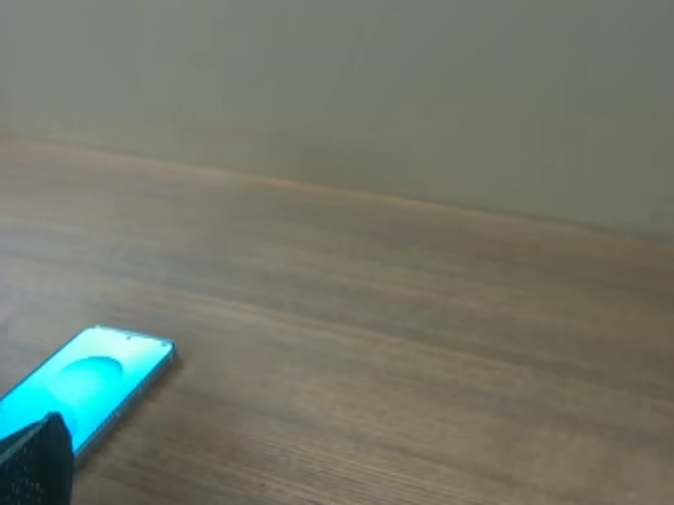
how much further forward from fingertips to the phone
In centimeters, please. Answer: 23.3 centimetres
Left or right: where is the phone relative to the jaws? Answer: left
